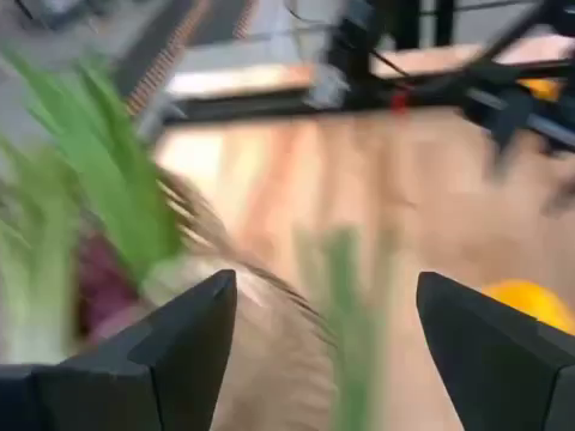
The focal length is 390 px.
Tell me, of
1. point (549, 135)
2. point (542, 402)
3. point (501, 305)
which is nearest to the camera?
point (542, 402)

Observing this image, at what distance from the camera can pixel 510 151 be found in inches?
13.12

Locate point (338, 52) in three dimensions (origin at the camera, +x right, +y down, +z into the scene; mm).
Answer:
(77, -248, 589)

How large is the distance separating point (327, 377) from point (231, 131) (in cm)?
48.6

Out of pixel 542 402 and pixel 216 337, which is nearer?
pixel 542 402

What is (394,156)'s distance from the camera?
1.918ft

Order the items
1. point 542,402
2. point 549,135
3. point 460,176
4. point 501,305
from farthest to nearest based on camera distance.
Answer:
point 460,176 → point 549,135 → point 501,305 → point 542,402

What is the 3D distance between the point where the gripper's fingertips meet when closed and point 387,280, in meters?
0.360

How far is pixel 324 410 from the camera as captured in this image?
0.364 metres

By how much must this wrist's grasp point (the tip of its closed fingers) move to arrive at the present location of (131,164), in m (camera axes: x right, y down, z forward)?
(-0.148, -0.065, 0.230)

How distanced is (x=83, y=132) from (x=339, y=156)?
0.383m

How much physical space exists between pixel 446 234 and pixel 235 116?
45.4 centimetres

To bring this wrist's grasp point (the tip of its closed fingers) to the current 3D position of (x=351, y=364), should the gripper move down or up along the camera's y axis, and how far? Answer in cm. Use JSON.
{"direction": "down", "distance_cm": 13.2}

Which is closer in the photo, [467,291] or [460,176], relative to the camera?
[467,291]

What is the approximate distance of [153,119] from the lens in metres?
0.784

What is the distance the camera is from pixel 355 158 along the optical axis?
59.9 centimetres

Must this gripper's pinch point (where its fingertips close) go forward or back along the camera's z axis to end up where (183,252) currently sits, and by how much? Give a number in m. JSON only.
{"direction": "forward", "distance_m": 0.262}

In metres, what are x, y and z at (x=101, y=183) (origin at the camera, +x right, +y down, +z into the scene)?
(-0.160, -0.027, 0.334)

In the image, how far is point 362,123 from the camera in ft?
2.151

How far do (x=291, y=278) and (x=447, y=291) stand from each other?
15.69 inches

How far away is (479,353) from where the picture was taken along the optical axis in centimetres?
7.6

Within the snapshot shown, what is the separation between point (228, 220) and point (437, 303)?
0.495 meters

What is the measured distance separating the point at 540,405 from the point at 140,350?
64mm

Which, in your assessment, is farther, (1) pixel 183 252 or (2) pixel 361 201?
(2) pixel 361 201

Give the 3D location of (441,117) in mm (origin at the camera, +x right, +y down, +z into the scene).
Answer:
(248, -157, 621)

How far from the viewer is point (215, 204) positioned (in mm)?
602

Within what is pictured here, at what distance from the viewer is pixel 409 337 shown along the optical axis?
399 mm
